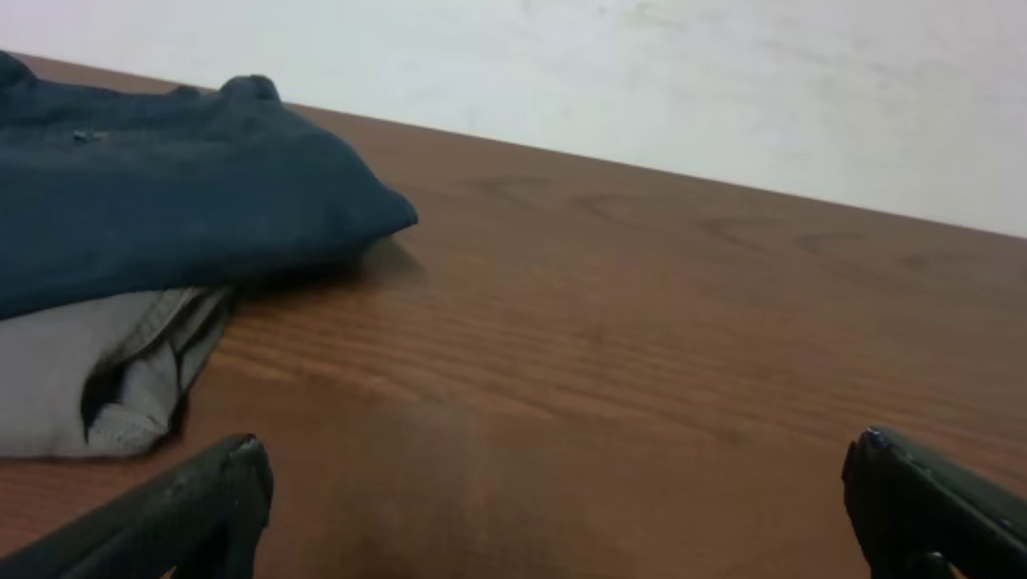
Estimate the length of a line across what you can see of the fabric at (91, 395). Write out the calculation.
Physical size: about 6.2 cm
Endpoints: (91, 302), (91, 455)
Size in pixels = 455 - 302 = 153 px
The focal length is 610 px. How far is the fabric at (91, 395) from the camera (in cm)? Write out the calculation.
Distance = focal length * physical size / size in pixels = 610 * 6.2 / 153 = 24.7 cm
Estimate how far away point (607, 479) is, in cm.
29.6
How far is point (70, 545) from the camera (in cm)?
6.1
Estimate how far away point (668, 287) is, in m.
0.45
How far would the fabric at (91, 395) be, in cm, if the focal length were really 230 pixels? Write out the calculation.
Distance = focal length * physical size / size in pixels = 230 * 6.2 / 153 = 9.3 cm
